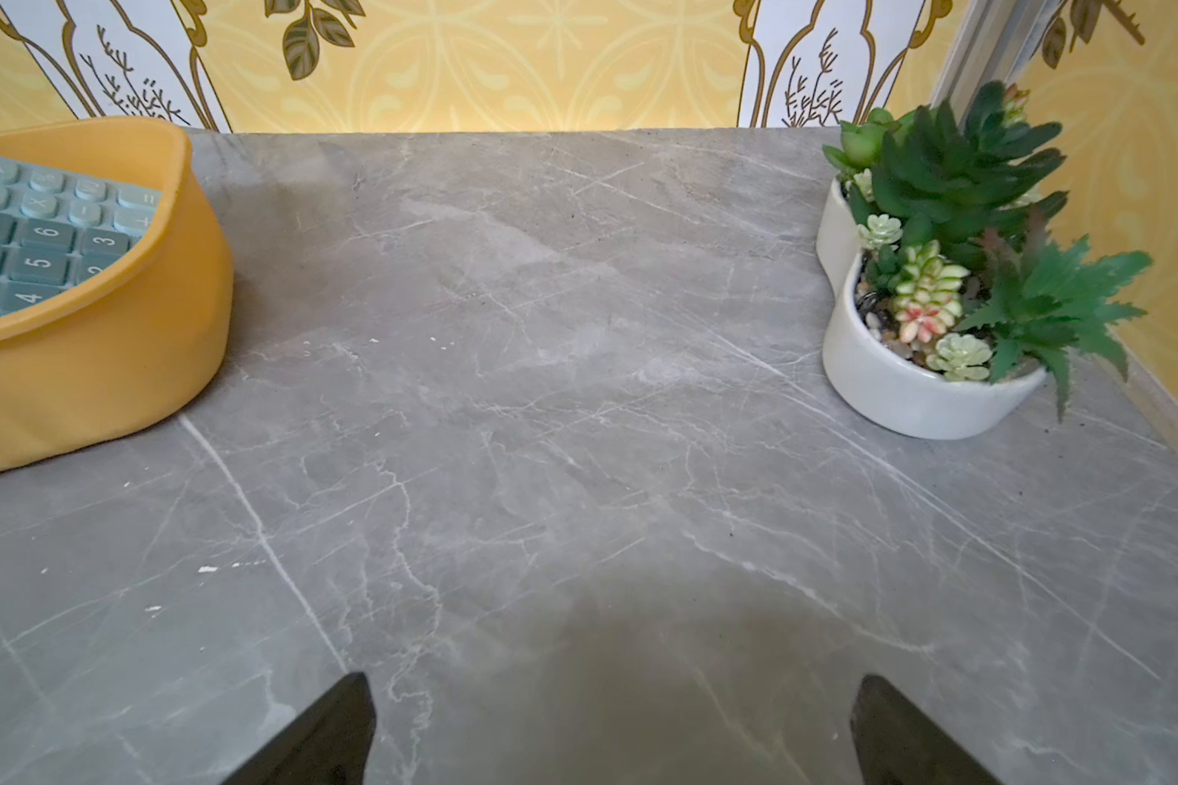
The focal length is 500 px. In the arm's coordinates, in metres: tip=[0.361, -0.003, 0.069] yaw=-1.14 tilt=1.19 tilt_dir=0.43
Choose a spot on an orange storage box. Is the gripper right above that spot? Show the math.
Orange storage box: pixel (3, 392)
Spot straight below the gripper: (597, 768)
Gap right in the picture ≈ -0.208 m
Gap up in the picture ≈ 0.095 m
Picture right, in the arm's axes = (cos(yaw), sin(yaw)) = (cos(-1.14), sin(-1.14)) = (0.418, -0.909)
Picture up, in the arm's axes = (-sin(yaw), cos(yaw)) = (0.909, 0.418)
Move = gap right · picture right + gap up · picture up = -0.208 · (0.418, -0.909) + 0.095 · (0.909, 0.418) = (-0.001, 0.229) m
New position = tip + move = (0.361, -0.003) + (-0.001, 0.229) = (0.360, 0.226) m
Length of the move = √((-0.001)² + 0.229²) = 0.229 m
Lined up (within 0.02 m)? 0.229 ≥ 0.02, so no
